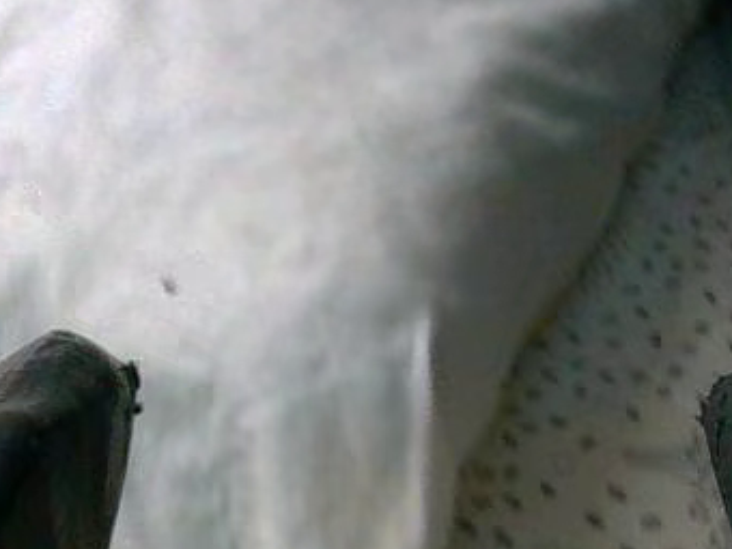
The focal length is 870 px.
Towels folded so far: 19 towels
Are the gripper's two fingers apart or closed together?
Apart
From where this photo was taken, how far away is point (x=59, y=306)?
26.6 cm
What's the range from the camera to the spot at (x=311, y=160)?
26.5 cm
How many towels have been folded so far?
So far, 19 towels have been folded.
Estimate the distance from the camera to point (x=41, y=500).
7.1 cm
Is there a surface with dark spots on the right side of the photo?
Yes, there is.
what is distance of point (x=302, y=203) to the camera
25.7 cm
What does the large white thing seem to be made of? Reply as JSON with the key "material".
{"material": "fabric"}
